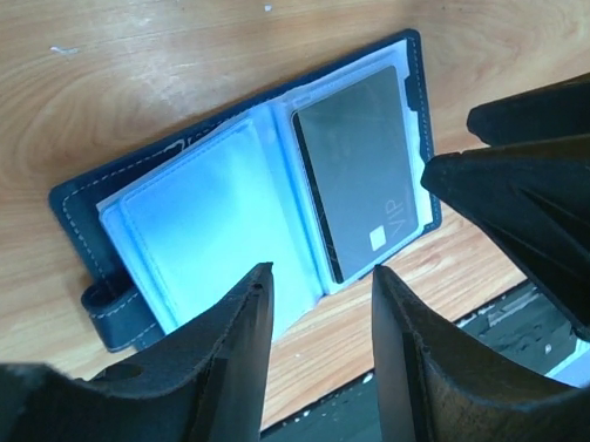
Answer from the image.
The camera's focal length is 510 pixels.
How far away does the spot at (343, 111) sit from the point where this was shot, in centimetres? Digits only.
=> 20.0
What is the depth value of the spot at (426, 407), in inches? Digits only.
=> 2.5
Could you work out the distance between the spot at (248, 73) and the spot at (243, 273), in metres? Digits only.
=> 0.074
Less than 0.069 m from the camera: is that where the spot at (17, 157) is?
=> No.
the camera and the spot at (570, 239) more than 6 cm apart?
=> Yes.
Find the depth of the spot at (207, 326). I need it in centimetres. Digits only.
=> 9.7
